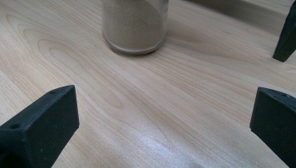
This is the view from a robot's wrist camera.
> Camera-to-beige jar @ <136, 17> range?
The beige jar @ <136, 17> sits about 15.5 centimeters away.
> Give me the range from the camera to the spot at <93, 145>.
Around 11.7 centimeters.
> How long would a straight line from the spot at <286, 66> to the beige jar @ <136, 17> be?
Around 16.3 centimeters.
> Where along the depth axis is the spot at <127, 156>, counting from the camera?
Its depth is about 11.4 centimeters.
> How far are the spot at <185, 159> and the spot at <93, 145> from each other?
Looks like 6.0 centimeters.
